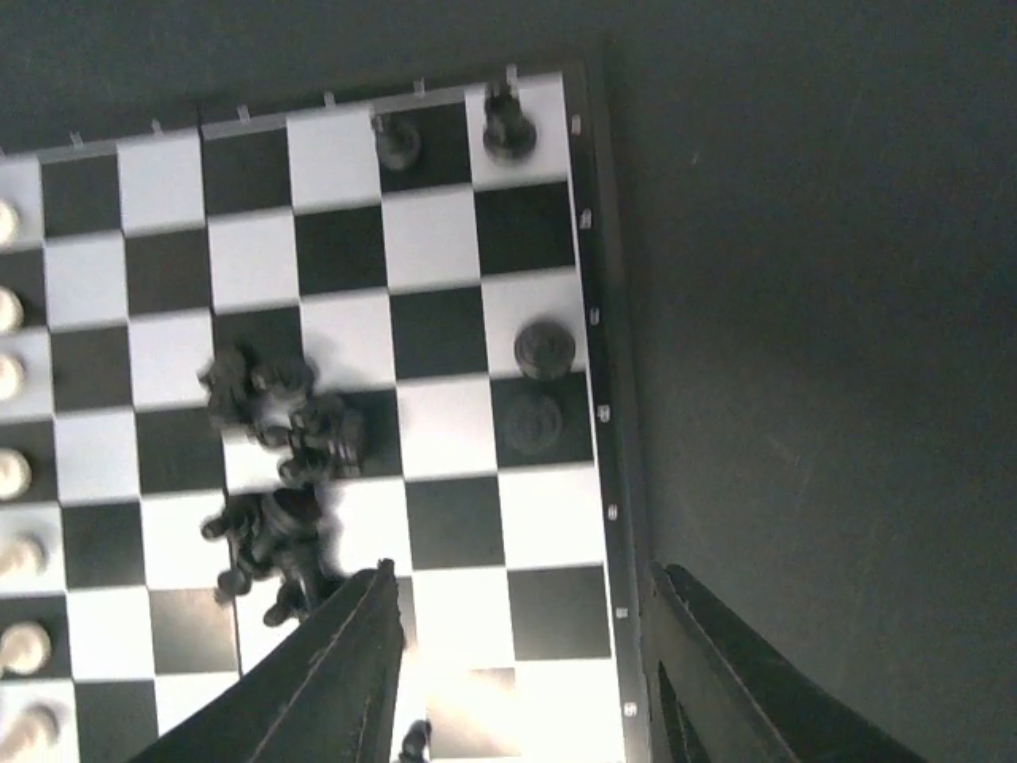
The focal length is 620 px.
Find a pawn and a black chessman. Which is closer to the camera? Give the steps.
Pawn: pixel (26, 647), depth ≈ 21.6 cm
Black chessman: pixel (510, 131), depth ≈ 19.2 cm
Compare the depths: 19.2 < 21.6
Closer to the camera: black chessman
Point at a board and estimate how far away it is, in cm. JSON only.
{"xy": [256, 226], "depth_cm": 21.5}
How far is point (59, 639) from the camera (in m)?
0.22
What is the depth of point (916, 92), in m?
0.21
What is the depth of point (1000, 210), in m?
0.20
